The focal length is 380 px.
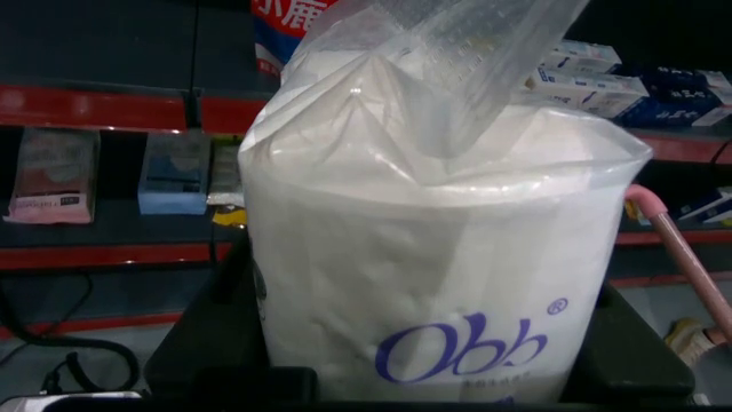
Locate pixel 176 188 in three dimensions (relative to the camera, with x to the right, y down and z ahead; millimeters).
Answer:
(-363, -35, 730)

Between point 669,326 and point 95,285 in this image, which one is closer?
point 95,285

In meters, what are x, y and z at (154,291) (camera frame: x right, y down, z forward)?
(-0.570, 0.232, 1.025)

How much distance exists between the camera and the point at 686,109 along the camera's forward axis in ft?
1.939

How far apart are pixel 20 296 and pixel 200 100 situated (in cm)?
91.9

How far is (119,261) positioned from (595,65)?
35.05 inches

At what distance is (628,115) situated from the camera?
568mm

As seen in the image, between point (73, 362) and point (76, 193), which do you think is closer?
point (76, 193)

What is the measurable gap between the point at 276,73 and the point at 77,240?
1.791 ft

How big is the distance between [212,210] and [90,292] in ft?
1.645

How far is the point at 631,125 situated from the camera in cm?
58.3

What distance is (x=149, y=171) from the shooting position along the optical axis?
72.6cm

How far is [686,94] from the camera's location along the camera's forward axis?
59.1 centimetres

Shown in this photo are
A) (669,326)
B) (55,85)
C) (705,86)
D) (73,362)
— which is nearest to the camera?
(55,85)

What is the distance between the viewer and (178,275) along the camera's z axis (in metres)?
1.053

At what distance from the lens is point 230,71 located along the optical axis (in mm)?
416

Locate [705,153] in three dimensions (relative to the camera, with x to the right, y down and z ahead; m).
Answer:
(0.587, -0.090, 0.647)

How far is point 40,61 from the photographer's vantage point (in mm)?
369

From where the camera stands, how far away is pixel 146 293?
3.342 ft

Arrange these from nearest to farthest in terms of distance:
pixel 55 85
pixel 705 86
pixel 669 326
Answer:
pixel 55 85, pixel 705 86, pixel 669 326

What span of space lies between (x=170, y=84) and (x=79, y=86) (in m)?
0.083

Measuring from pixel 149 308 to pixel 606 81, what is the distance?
1133 mm

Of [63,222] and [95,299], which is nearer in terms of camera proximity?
[63,222]
